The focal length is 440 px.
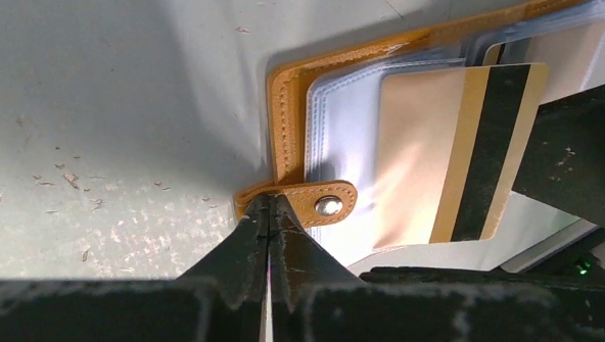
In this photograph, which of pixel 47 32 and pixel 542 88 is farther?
pixel 542 88

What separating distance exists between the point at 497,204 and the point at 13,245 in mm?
171

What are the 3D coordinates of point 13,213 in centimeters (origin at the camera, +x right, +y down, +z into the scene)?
(-7.5, 1.1, 10.9)

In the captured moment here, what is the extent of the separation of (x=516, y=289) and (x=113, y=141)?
0.337 feet

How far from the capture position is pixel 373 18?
0.439ft

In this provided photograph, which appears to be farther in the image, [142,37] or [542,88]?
[542,88]

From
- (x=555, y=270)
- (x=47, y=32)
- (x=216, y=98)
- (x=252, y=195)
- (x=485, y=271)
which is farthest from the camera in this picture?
(x=555, y=270)

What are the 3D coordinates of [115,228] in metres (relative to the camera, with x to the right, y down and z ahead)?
(-0.056, 0.017, 0.129)

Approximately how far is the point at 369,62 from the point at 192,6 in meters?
0.060

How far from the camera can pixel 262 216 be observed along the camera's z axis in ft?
0.398

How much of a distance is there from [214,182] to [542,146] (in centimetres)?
11.8

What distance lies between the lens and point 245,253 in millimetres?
93

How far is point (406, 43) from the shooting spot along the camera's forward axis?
142mm

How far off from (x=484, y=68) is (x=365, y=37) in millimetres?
41

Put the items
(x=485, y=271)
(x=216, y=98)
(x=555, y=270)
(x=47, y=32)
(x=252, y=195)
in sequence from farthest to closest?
(x=555, y=270)
(x=485, y=271)
(x=252, y=195)
(x=216, y=98)
(x=47, y=32)

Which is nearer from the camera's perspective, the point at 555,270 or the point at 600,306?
the point at 600,306

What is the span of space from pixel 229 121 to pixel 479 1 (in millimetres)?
97

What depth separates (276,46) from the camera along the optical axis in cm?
12.2

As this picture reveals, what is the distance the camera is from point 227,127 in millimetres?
129

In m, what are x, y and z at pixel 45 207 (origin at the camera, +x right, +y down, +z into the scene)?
(-0.069, 0.010, 0.113)

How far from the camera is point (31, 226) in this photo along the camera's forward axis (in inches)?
4.48

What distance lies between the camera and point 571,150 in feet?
0.523

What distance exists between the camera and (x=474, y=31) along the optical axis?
0.508 feet
